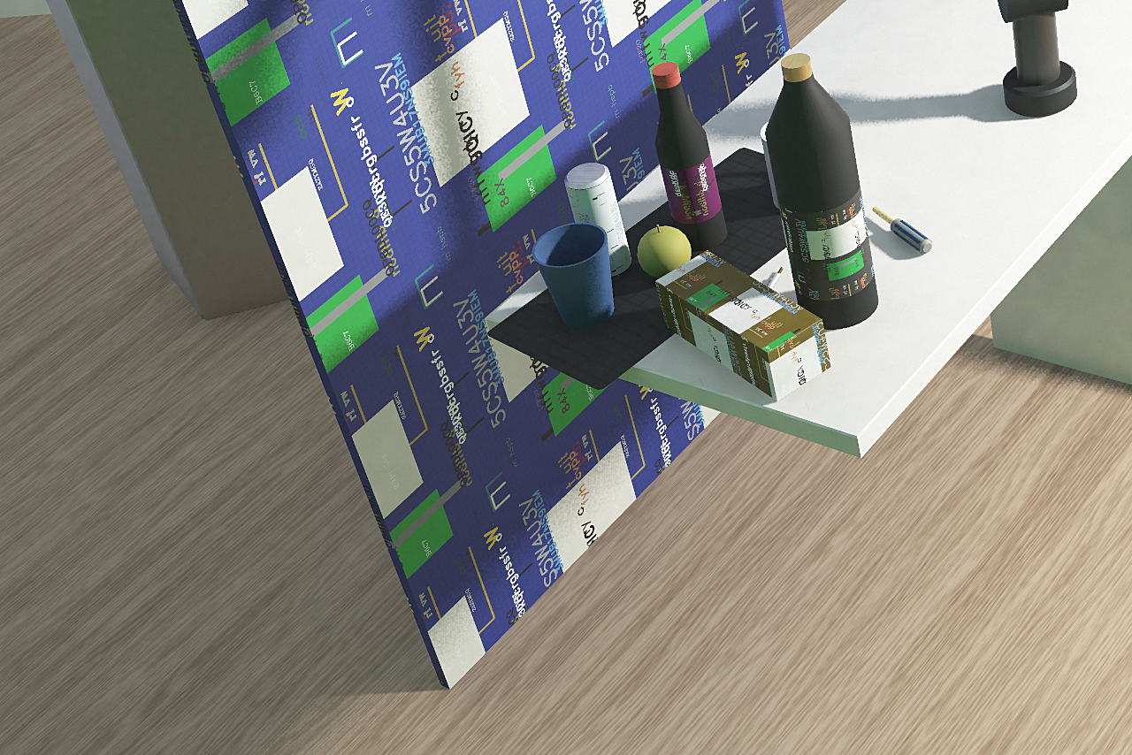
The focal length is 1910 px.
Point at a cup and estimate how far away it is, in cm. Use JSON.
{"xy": [577, 272], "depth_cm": 212.6}
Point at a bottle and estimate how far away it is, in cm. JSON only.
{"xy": [686, 164], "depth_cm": 218.3}
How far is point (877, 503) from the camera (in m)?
3.06
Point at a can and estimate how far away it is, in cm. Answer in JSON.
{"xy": [599, 209], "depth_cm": 219.2}
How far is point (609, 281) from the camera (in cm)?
217.1
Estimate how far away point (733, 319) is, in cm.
202.4
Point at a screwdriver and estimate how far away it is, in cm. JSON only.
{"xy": [906, 232], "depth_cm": 216.0}
